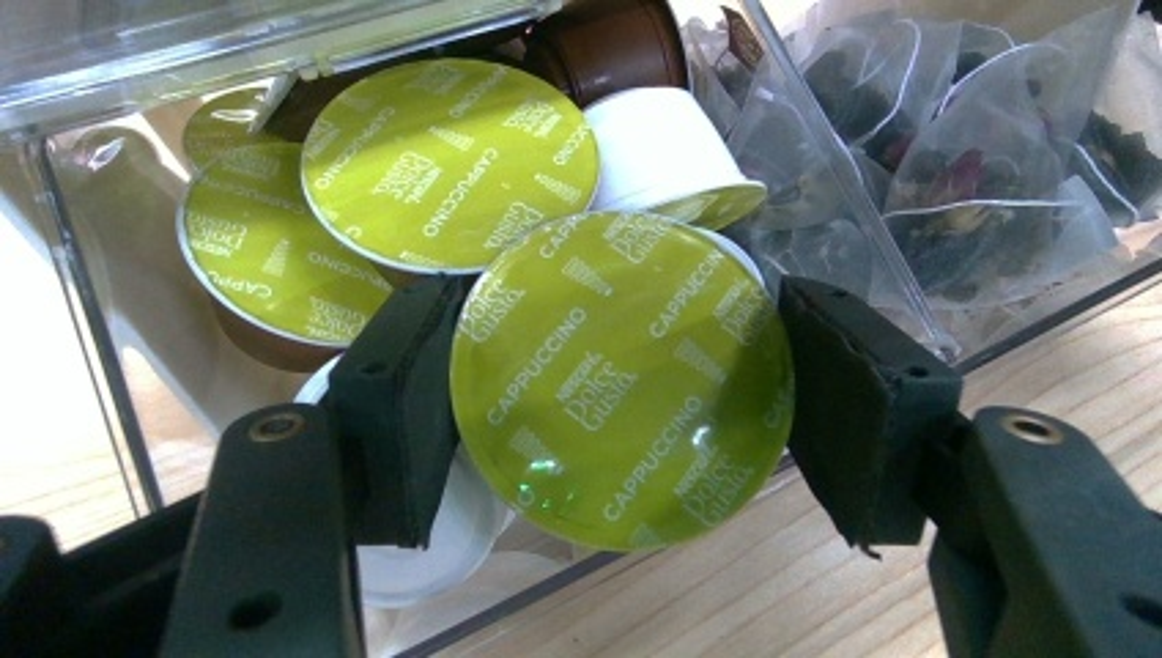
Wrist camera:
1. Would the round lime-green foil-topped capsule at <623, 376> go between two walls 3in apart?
yes
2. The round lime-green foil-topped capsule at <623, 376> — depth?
~3.2in
